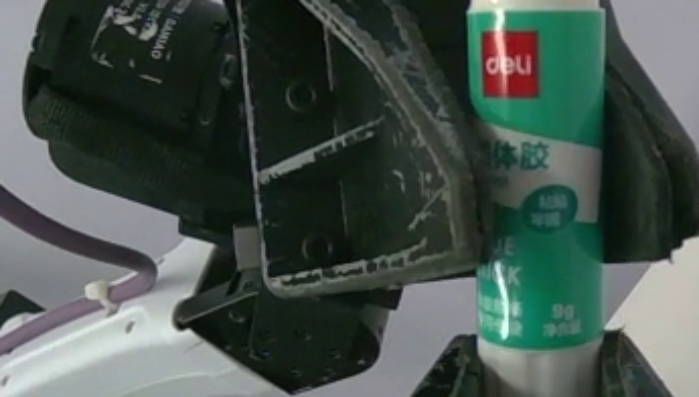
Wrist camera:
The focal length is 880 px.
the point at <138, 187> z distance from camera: 29 cm
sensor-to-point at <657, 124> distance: 11 cm
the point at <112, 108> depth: 27 cm
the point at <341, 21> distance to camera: 15 cm
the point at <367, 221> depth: 16 cm
